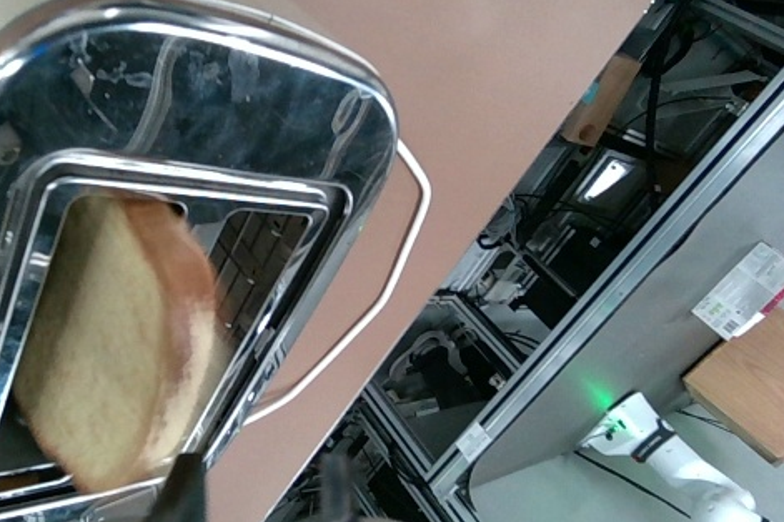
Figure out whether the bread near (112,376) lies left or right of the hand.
Left.
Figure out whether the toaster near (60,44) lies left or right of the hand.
Left.
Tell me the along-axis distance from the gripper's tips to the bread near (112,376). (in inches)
Approx. 1.9 inches.
